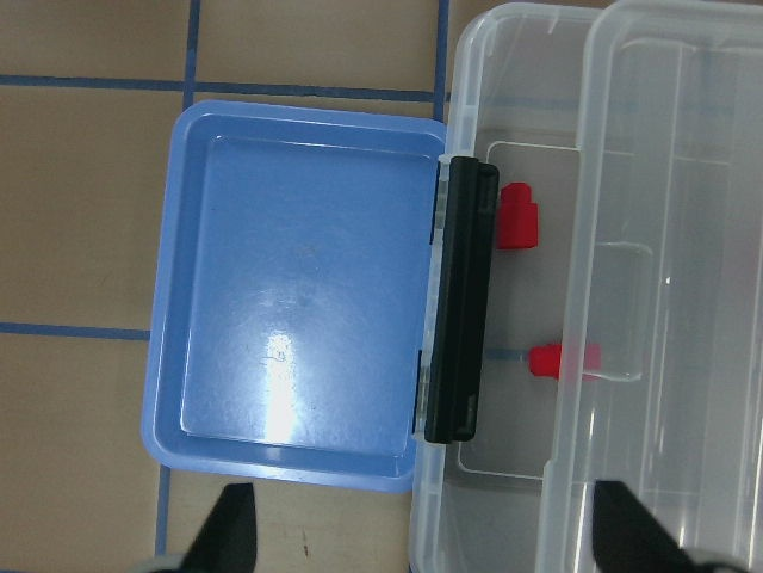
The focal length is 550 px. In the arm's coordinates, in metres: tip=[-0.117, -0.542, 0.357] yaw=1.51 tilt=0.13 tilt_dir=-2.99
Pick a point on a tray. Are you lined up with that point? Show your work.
Tray: pixel (299, 309)
Spot straight below the gripper: (408, 358)
Offset right in the picture ≈ -0.103 m
Offset up in the picture ≈ 0.047 m
Picture right, in the arm's axes = (cos(yaw), sin(yaw)) = (cos(1.51), sin(1.51)) = (0.061, 0.998)
Picture up, in the arm's axes = (-sin(yaw), cos(yaw)) = (-0.998, 0.061)
Move = offset right · picture right + offset up · picture up = -0.103 · (0.061, 0.998) + 0.047 · (-0.998, 0.061) = (-0.053, -0.100) m
Target = tip + move = (-0.117, -0.542) + (-0.053, -0.100) = (-0.170, -0.642) m
Length of the move = √((-0.053)² + (-0.100)²) = 0.113 m
Lined up (within 0.02 m)? 0.113 ≥ 0.02, so no
